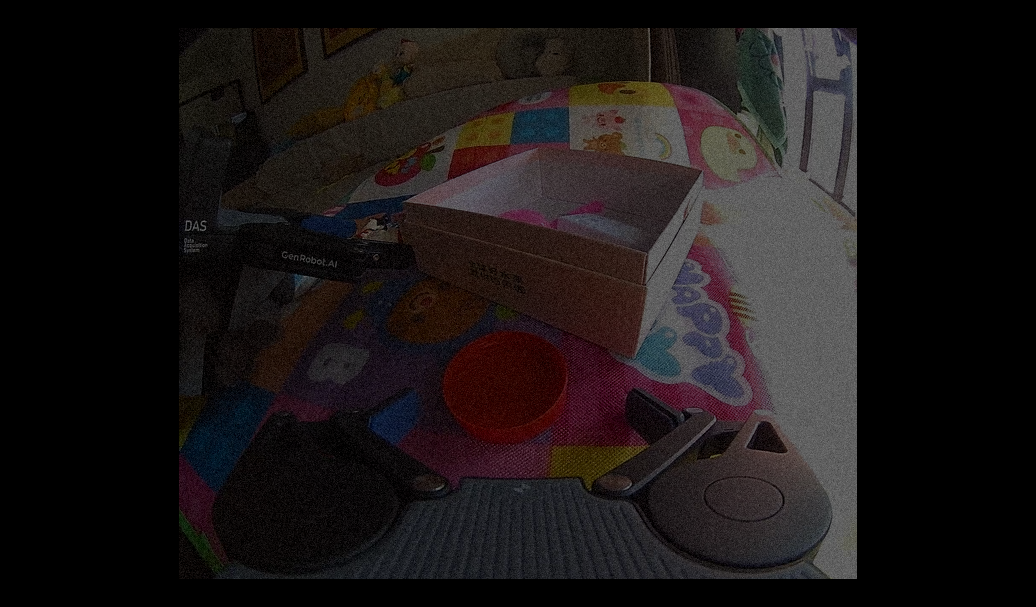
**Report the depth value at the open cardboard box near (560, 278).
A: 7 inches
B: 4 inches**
A

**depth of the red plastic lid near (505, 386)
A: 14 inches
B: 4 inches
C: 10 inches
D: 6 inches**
D

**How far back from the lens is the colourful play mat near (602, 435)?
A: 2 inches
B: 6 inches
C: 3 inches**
B

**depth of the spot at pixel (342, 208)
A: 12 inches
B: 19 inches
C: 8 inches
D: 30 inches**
B

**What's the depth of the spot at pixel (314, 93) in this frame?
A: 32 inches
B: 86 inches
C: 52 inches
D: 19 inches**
C

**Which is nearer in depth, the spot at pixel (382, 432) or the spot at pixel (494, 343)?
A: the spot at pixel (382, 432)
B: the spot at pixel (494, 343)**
A

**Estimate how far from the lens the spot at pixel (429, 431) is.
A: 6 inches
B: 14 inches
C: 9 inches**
A

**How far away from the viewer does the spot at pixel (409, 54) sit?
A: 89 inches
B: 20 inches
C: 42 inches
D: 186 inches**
C

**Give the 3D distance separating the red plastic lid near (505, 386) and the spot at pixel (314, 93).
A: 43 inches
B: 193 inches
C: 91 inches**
C

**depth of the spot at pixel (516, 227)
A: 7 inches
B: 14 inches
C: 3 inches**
A

